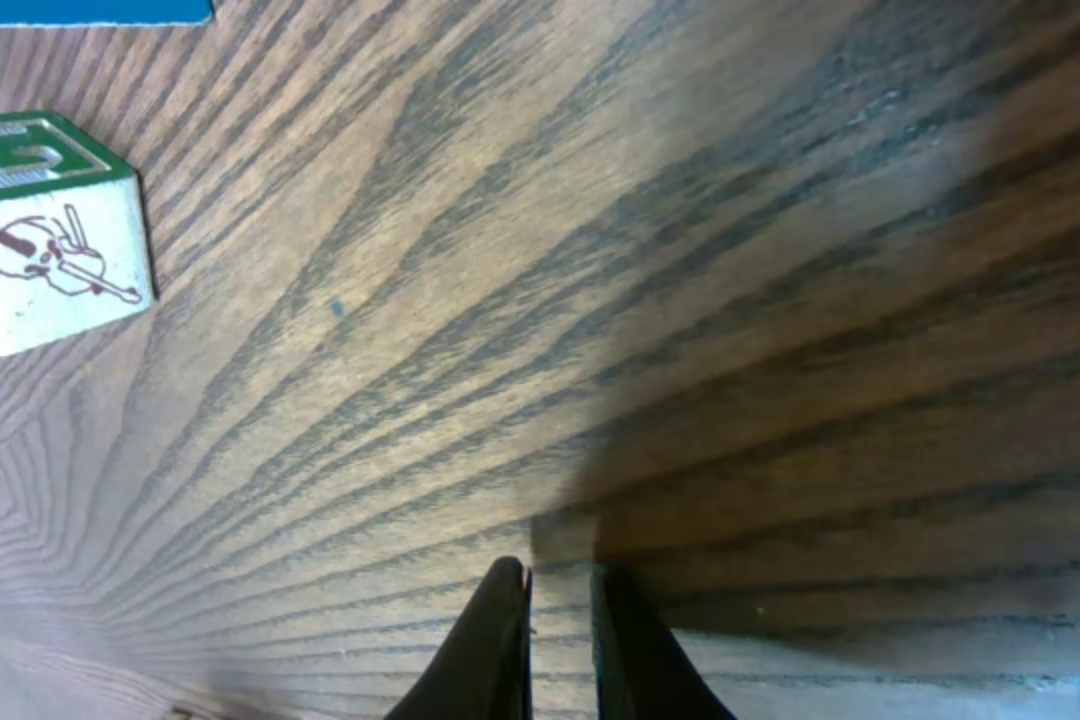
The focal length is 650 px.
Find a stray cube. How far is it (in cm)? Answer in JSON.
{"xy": [47, 227], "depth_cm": 11.0}
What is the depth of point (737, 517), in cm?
7.9
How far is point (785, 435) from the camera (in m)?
0.071
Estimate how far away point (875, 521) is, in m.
0.069
